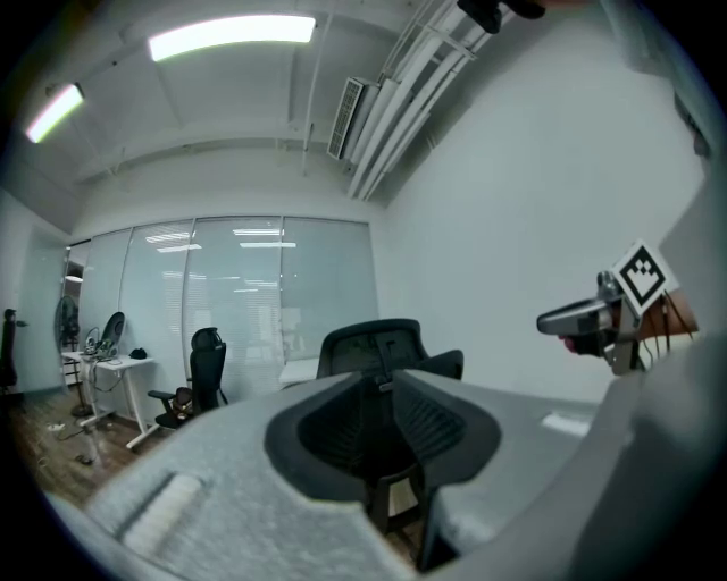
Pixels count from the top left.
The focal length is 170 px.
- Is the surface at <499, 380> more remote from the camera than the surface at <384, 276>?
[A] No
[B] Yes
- A
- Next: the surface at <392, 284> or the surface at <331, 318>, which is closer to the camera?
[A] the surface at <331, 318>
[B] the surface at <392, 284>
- A
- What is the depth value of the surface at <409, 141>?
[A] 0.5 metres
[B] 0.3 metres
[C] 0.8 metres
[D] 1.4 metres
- D
